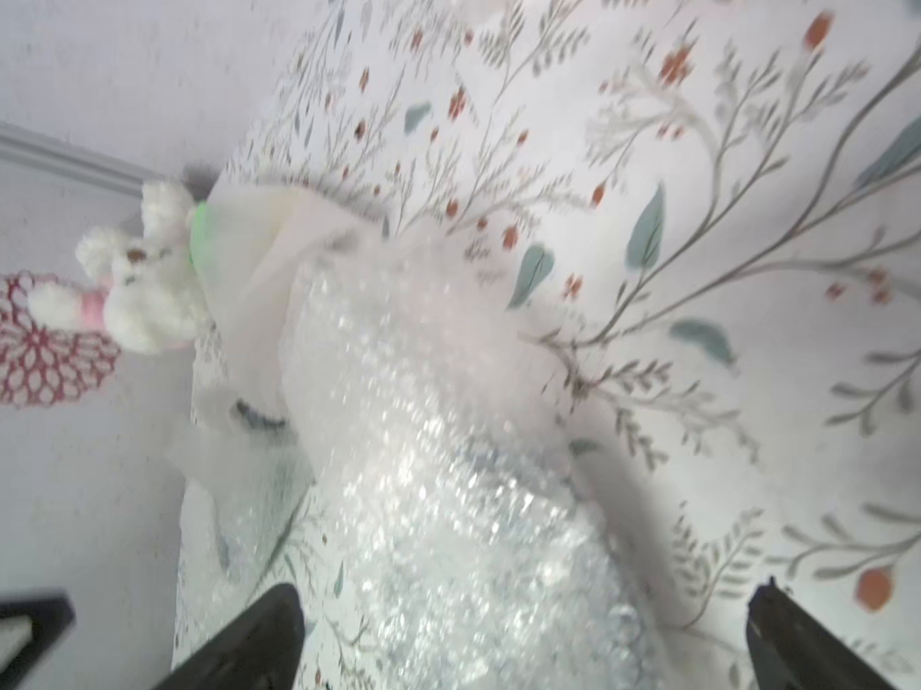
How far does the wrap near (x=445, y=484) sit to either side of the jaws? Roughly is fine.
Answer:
3 centimeters to the left
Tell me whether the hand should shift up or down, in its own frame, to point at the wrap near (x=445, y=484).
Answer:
down
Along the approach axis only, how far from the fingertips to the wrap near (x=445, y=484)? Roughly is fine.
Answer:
about 8 centimeters
